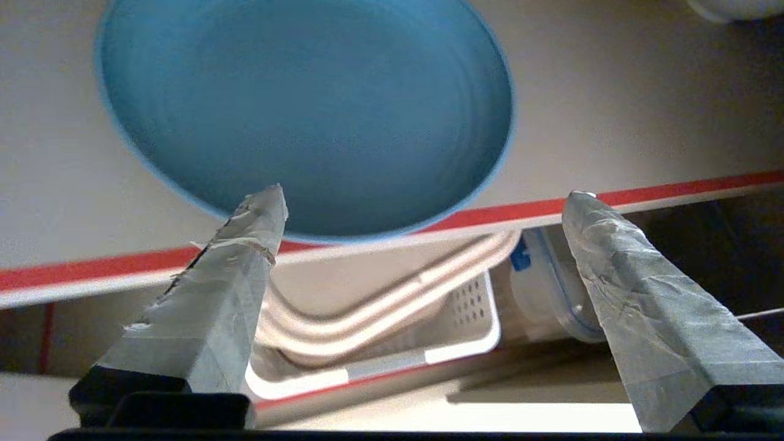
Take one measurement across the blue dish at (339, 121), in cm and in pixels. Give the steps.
Real size ~ 18.1 cm
Edge pixels: (117, 121), (511, 121)
Size in pixels = 511 - 117 = 394 px
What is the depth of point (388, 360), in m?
0.39
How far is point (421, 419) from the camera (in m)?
0.61
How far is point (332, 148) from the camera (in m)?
0.20
